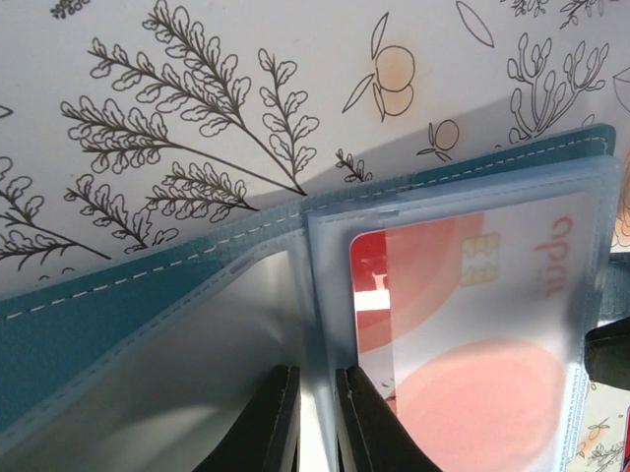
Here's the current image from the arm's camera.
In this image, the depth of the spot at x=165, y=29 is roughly 0.066 metres.
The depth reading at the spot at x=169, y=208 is 0.075 metres.
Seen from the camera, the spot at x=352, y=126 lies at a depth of 0.085 metres.
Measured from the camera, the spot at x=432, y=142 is 0.094 metres away.
